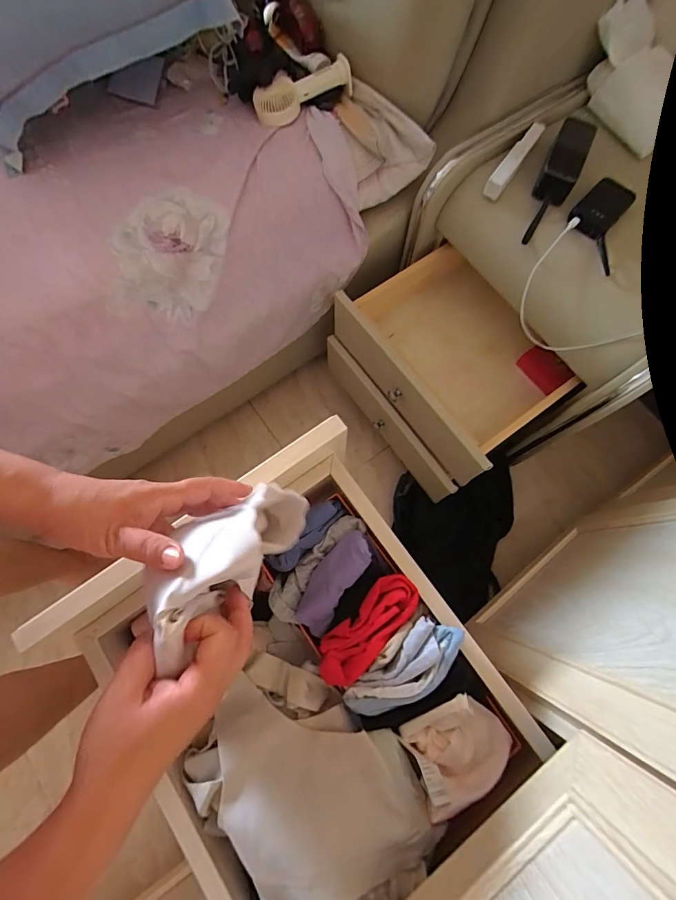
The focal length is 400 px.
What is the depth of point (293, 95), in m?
0.673
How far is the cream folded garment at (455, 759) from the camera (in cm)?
44.0
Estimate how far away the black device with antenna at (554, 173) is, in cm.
63.5
